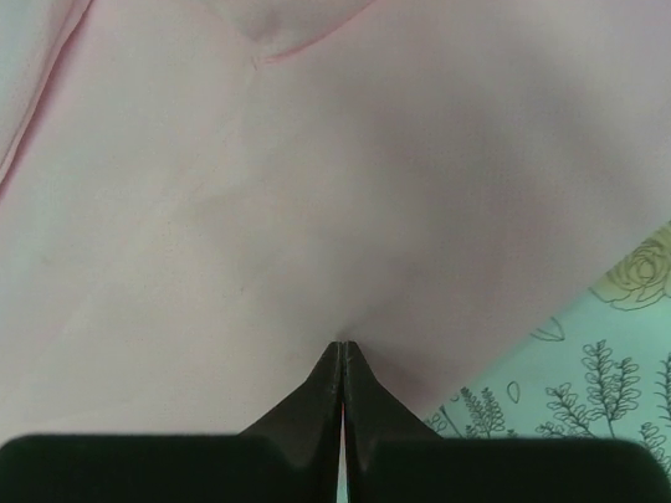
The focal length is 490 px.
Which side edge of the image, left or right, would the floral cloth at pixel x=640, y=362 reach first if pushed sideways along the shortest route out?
right
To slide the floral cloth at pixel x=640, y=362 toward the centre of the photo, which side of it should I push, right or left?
right
